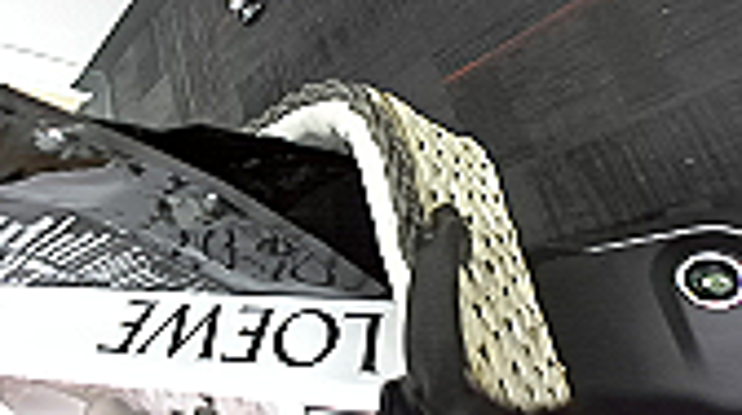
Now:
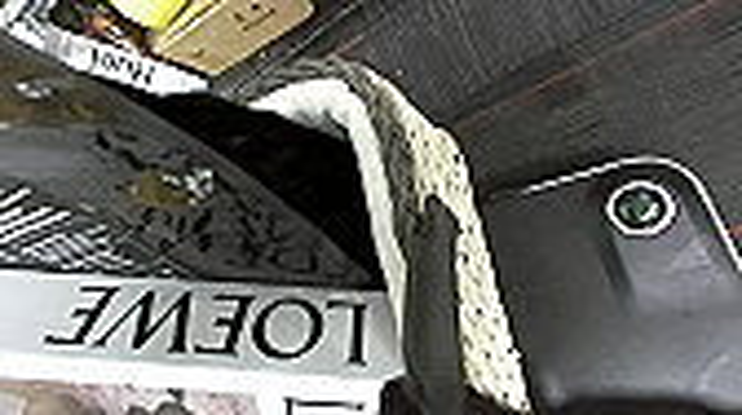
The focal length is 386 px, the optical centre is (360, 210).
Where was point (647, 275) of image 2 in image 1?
[718, 350]
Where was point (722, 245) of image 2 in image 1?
out of view
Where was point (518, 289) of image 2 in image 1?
[581, 349]
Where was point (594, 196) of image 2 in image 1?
[662, 262]
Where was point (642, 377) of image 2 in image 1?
out of view
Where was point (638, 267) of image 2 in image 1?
[709, 340]
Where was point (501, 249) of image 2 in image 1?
[562, 307]
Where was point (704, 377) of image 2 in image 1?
out of view
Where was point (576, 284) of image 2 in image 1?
[642, 350]
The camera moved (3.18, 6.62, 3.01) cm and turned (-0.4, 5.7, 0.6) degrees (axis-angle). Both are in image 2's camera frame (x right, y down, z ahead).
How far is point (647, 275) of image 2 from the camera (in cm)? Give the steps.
In image 1: (718, 350)
Lens distortion: small
Corrected for the turn = (718, 350) rotated by (0.4, -5.7, -0.6) degrees = (653, 333)
Disparity in y = 333 − 275 = 58 px
Pixels from centre = 333 − 210 = 123 px
Depth = (focal length × move down − pixels from centre × move ahead) ÷ disparity = (386 × 6.62 − 123 × 3.01) ÷ 58 = (2555.32 − 370.23) ÷ 58 = 2185.09 ÷ 58 = 37.7 cm
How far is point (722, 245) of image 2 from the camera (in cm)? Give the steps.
In image 1: out of view, so can't triangulate
Estimated depth ≈ 35.7 cm
